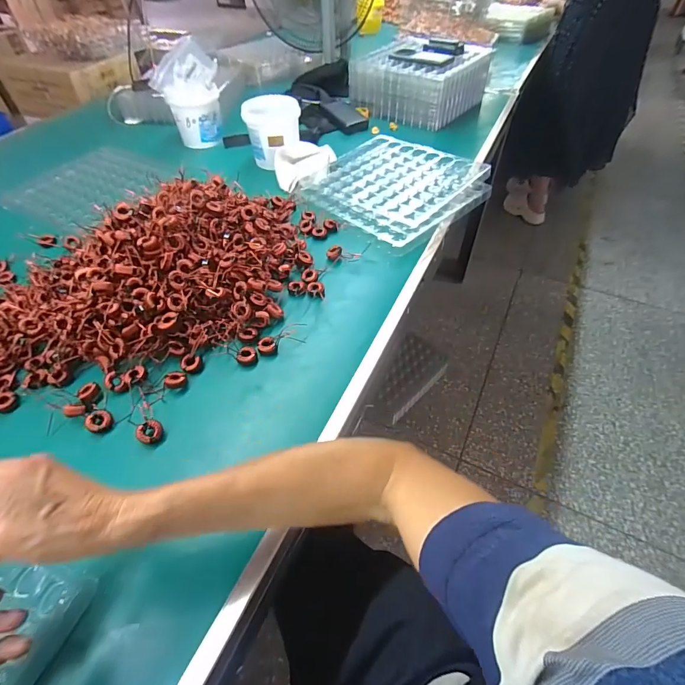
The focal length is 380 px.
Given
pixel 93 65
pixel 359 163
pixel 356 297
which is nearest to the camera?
pixel 356 297

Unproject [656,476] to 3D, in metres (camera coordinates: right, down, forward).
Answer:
(0.918, 0.392, 1.117)

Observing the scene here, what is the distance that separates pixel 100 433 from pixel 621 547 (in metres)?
1.23

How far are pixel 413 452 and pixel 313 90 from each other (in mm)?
1139

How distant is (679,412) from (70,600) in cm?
159.3

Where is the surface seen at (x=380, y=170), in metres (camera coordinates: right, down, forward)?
(0.080, -0.364, 0.809)

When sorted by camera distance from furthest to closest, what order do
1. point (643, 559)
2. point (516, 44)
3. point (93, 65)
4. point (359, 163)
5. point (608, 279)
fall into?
1. point (608, 279)
2. point (516, 44)
3. point (93, 65)
4. point (643, 559)
5. point (359, 163)

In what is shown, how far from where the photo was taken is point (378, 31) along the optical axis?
176.4 cm

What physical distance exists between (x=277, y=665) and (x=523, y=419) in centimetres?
103.3

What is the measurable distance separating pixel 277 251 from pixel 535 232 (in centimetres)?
173.5

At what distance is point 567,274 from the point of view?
170.6cm

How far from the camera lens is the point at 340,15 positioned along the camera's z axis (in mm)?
1242

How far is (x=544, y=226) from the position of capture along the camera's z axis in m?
1.95

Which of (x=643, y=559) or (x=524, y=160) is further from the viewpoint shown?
(x=524, y=160)

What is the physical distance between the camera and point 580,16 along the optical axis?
1384mm

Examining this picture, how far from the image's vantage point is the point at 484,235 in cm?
183.8

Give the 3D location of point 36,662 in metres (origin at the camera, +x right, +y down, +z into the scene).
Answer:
(-0.252, 0.264, 0.314)

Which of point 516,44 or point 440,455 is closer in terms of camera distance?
point 440,455

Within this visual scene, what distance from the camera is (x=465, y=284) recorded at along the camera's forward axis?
1.66m

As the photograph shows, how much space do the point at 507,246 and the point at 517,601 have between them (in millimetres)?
1855

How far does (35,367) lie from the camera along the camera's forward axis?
1.648 feet

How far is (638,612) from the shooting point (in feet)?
0.51
